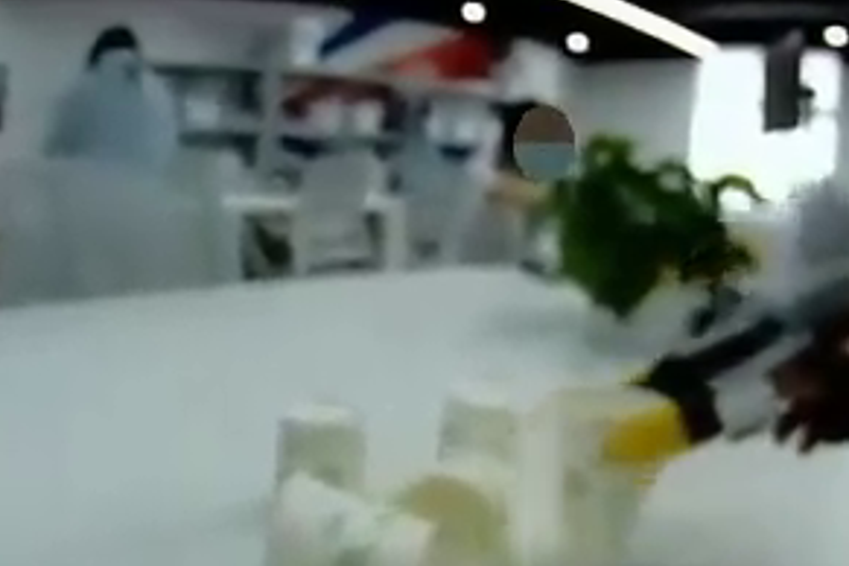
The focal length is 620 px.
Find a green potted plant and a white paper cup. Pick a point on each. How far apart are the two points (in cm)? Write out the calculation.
Green potted plant: at (643, 229), depth ≈ 72.8 cm
White paper cup: at (339, 549), depth ≈ 31.6 cm
Difference across the image ≈ 42.8 cm
Depth difference = 72.8 - 31.6 = 41.2 cm
Distance = √(difference across the image² + depth difference²) = √(42.8² + 41.2²) = 59.4 cm
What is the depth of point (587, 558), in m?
0.389
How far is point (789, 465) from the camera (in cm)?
52.0
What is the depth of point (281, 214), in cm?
289.3
